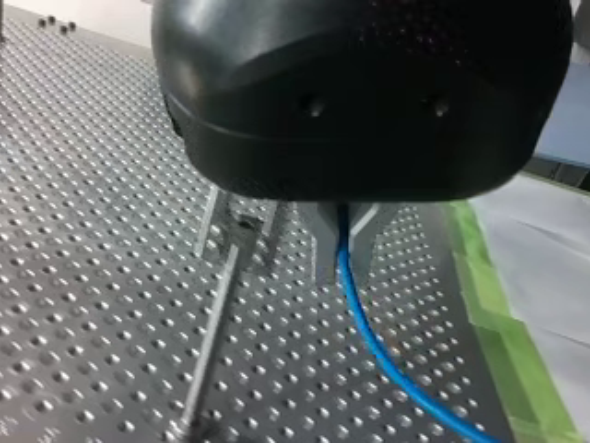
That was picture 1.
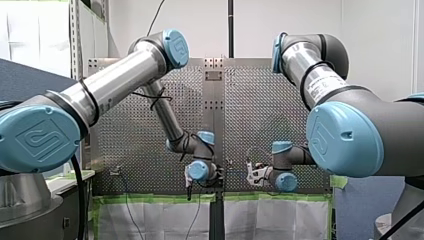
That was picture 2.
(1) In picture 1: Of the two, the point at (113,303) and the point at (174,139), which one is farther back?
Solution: Farther: the point at (174,139)
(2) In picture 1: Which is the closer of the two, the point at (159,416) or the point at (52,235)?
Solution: Should be the point at (159,416).
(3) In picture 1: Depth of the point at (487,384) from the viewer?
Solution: Roughly 37.9cm.
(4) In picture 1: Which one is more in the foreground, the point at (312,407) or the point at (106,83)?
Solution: the point at (312,407)
